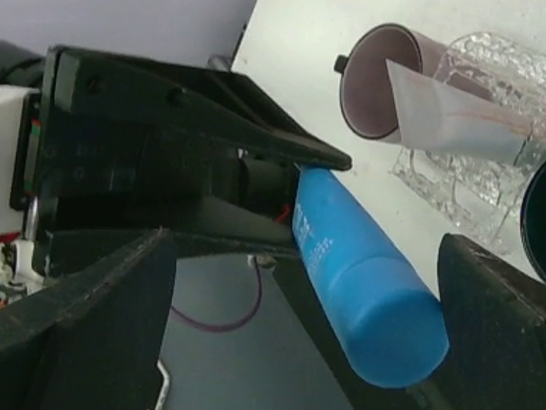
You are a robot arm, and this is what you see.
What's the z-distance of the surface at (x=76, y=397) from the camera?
I'd say 9.1 cm.
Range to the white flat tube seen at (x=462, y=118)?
29.7 cm or so.
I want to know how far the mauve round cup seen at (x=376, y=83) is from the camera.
The mauve round cup seen at (x=376, y=83) sits about 46.4 cm away.
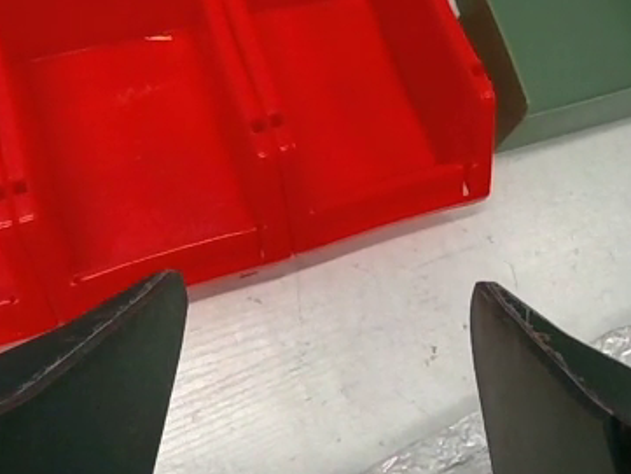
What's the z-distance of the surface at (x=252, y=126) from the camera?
I'd say 33.2 cm.
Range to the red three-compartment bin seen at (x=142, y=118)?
40.8 cm or so.
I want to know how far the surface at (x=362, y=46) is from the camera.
The surface at (x=362, y=46) sits about 44.1 cm away.
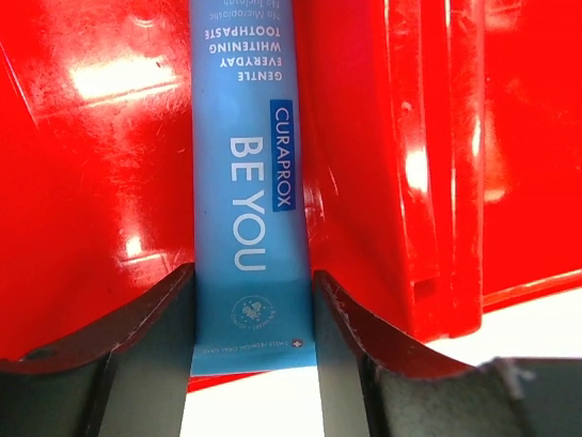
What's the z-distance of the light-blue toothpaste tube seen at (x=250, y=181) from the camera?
I'd say 12.3 cm.
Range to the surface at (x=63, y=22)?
13.6 cm or so.
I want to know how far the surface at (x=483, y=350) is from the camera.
The surface at (x=483, y=350) sits about 22.8 cm away.
